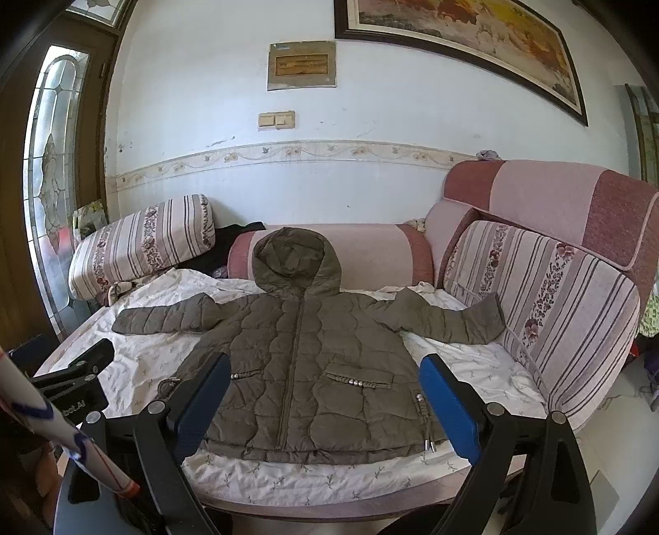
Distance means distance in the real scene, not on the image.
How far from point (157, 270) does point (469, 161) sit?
1475 millimetres

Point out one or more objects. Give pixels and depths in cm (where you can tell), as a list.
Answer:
- olive hooded puffer jacket [300,370]: 54.1 cm
- framed painting [473,37]

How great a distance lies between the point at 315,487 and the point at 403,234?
97.9cm

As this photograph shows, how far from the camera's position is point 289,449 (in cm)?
35.3

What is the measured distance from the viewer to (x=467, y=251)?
841mm

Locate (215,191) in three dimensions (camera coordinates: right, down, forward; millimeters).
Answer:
(-556, -458, 1114)

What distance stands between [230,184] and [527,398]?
1.396 metres

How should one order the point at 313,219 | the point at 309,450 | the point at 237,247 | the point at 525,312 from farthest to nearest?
the point at 313,219 > the point at 237,247 > the point at 525,312 > the point at 309,450

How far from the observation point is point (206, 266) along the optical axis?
1.005 meters

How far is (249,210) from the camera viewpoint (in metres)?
1.161

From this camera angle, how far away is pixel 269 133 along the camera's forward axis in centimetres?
101.3

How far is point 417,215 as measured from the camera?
1192 millimetres

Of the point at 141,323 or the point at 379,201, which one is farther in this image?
the point at 379,201

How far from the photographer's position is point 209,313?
715 mm

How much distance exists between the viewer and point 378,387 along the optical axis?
19.60 inches

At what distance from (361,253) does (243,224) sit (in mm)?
611

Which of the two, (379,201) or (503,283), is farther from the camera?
(379,201)

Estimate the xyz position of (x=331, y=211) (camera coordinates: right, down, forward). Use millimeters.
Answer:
(23, -348, 1179)
